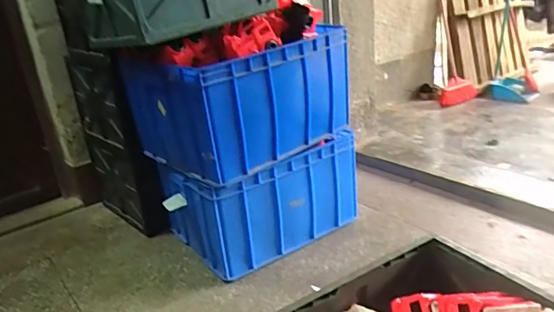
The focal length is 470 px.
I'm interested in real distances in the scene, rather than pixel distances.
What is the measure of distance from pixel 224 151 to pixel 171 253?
59.2 centimetres

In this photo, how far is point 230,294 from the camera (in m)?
1.534

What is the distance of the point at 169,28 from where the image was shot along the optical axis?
45.58 inches

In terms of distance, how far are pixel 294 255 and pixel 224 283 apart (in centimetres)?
26.5

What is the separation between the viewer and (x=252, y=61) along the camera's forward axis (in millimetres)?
1289

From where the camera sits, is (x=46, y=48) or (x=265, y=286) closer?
(x=265, y=286)

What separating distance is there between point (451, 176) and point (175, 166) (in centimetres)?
124.8

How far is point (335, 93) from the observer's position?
5.167 feet

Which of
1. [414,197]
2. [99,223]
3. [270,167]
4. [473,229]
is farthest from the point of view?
[99,223]

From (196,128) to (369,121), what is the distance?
4.645ft

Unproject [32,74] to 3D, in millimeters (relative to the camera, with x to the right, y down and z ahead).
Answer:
(-1103, -369, 2118)

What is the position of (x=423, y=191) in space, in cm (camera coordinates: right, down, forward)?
(63.4, 15.3, 203.2)

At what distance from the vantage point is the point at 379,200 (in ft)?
6.651

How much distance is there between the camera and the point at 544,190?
189.0 cm

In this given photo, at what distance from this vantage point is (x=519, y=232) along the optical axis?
1641 mm

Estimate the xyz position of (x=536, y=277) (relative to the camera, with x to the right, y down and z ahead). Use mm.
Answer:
(789, 371, 1431)

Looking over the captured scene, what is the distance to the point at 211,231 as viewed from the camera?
153.0 centimetres

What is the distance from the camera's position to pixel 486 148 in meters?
2.562

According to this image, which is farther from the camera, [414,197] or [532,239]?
[414,197]

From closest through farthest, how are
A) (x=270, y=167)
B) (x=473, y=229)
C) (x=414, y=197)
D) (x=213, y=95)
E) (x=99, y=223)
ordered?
(x=213, y=95) < (x=270, y=167) < (x=473, y=229) < (x=414, y=197) < (x=99, y=223)

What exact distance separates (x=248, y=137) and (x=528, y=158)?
5.572 ft

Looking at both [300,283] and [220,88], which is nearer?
[220,88]

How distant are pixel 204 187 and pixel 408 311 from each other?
0.732m
